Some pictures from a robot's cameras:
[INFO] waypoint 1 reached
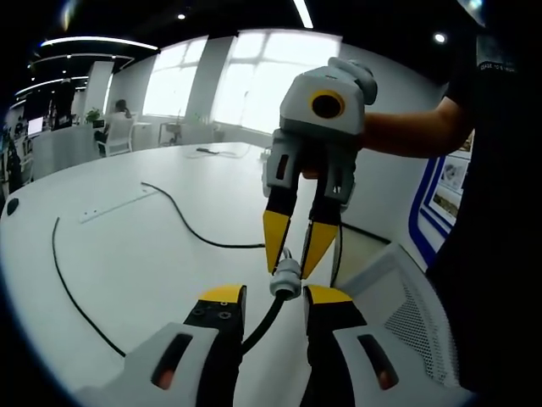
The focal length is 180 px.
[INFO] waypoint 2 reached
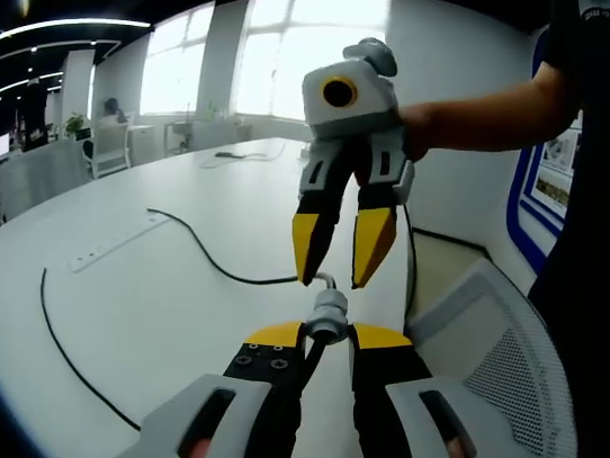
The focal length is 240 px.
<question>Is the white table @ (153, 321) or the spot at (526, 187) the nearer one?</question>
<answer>the white table @ (153, 321)</answer>
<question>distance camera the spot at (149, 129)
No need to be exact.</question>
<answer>9 feet</answer>
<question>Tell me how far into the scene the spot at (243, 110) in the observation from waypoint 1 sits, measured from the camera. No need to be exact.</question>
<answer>8 feet</answer>
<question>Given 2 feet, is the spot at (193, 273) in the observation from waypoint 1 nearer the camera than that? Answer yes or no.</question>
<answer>yes</answer>
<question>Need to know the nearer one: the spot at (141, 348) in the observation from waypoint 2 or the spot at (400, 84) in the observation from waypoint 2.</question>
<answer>the spot at (141, 348) in the observation from waypoint 2</answer>
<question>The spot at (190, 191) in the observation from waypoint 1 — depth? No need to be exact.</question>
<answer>2 feet</answer>
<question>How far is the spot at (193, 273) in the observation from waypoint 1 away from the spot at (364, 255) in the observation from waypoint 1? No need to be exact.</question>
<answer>7 feet</answer>
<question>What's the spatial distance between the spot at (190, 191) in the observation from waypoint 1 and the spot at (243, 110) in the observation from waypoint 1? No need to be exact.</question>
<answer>8 feet</answer>
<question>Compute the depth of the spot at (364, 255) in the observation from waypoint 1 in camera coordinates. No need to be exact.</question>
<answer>6 feet</answer>
